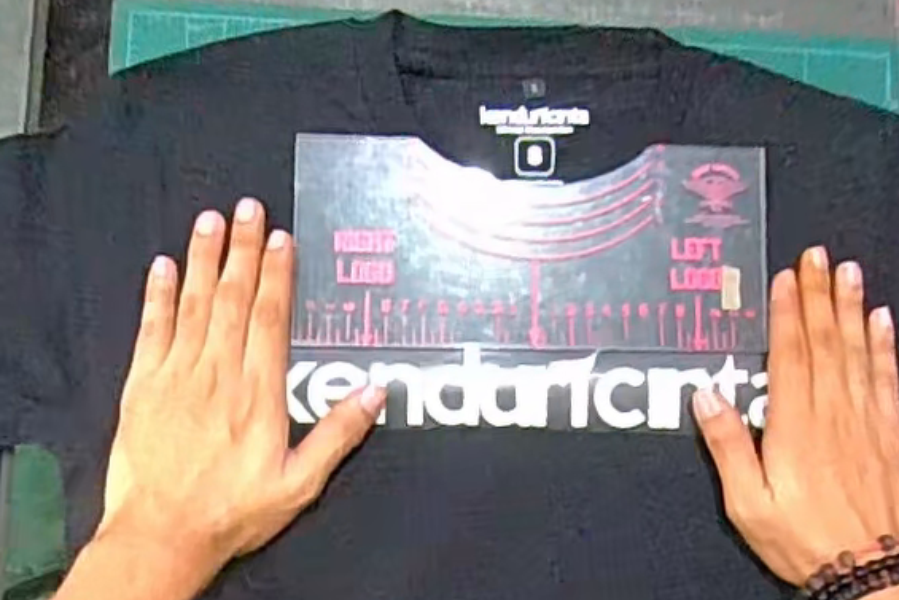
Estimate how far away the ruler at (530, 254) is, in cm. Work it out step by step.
Endpoints: (297, 240), (766, 246)
Real size: about 25.6 cm
Size in pixels = sqrt((766 - 297)^2 + (246 - 240)^2) = 469 px
Focal length: about 920 px
Distance = focal length * real size / size in pixels = 920 * 25.6 / 469 = 50.2 cm
